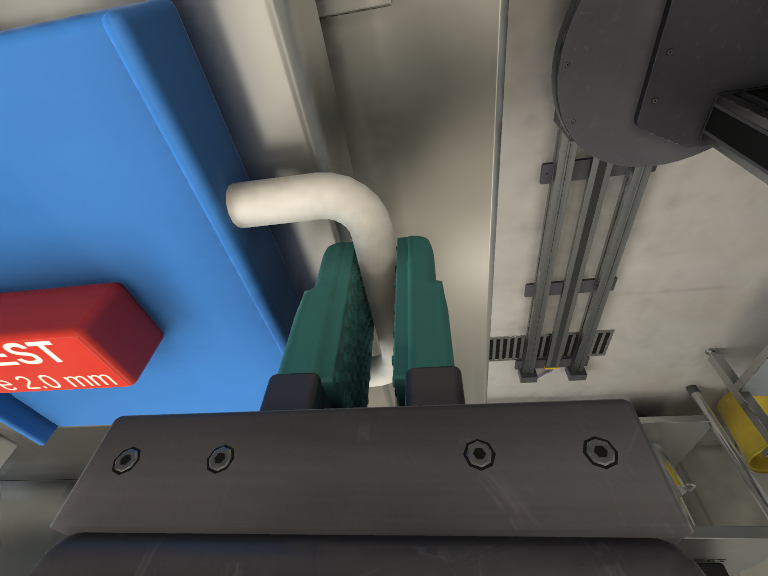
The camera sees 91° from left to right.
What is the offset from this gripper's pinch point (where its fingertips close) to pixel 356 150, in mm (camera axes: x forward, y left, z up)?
(27, 12, 56)

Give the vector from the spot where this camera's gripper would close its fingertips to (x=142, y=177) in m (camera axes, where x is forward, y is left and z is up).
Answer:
(-0.029, 0.066, 0.028)

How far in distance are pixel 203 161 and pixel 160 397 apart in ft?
0.466

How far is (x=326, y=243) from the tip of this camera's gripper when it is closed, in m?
0.024

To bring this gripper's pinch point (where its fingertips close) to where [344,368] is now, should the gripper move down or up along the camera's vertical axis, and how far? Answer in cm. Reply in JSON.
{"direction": "down", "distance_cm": 2.1}

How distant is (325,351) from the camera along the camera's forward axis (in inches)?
3.45

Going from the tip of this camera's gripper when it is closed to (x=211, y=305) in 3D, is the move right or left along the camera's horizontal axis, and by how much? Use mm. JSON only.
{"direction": "left", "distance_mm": 63}

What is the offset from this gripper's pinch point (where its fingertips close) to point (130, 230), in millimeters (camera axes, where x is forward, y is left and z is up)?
(-16, 78, 16)

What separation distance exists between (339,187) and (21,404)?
0.220 metres

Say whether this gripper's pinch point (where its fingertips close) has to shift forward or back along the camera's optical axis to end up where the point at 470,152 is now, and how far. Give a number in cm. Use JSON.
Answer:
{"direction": "forward", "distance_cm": 2.5}

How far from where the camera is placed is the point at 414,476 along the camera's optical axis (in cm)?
5.8

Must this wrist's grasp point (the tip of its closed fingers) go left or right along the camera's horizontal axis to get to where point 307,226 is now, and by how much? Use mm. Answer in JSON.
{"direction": "left", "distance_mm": 26}

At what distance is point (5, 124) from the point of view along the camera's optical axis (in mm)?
94

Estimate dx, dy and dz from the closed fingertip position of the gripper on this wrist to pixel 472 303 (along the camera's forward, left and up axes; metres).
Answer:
(0.085, -0.051, -0.011)

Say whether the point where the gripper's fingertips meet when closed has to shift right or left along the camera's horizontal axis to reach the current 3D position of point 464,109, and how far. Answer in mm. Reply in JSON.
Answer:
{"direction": "right", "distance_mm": 31}

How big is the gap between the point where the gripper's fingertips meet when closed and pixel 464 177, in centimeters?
6.7

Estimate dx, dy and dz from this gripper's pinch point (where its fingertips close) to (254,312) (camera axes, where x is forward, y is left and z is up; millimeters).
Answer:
(7, 48, -11)

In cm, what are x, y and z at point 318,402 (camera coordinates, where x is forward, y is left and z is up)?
(7.9, 1.4, -2.4)

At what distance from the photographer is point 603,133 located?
737 mm

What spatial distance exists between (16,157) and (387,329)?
0.372 ft
